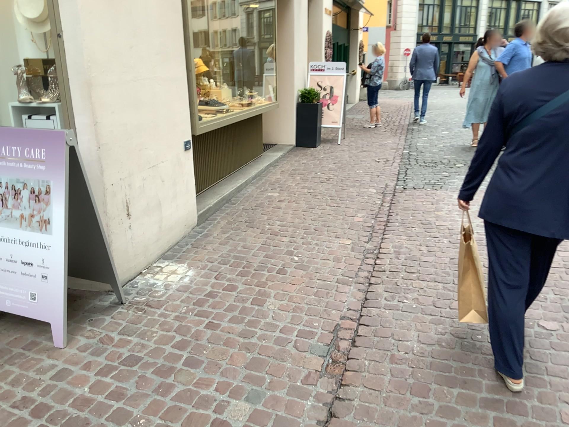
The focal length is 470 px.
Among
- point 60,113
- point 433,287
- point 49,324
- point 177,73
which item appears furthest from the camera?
point 177,73

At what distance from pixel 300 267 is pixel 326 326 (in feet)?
2.58

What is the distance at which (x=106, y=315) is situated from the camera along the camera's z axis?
2.74 meters

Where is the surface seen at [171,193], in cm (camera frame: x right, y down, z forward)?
(-84, -16, 364)

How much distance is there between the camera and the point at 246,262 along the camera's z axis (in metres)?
3.45

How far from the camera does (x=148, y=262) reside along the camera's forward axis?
11.1ft

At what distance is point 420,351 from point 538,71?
4.58 ft

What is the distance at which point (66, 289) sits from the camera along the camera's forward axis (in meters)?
2.85

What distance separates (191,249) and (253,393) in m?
1.73

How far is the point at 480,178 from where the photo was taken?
2.09m

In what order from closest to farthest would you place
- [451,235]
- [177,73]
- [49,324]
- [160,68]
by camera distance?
[49,324], [160,68], [177,73], [451,235]

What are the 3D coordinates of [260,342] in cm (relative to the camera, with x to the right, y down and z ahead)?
(-10, 69, 251)

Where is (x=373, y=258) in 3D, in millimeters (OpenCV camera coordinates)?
(699, 330, 3523)

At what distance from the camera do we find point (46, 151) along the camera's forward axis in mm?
2381

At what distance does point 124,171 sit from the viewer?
2.98 meters

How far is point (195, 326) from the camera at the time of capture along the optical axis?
2646 mm

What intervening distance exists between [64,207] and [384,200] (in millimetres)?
3323

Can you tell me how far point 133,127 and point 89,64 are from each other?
20.9 inches

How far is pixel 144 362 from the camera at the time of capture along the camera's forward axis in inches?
92.0

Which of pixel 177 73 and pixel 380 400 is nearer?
pixel 380 400

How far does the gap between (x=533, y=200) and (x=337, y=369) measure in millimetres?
1168

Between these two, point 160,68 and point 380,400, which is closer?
point 380,400

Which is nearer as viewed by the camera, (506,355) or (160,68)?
(506,355)
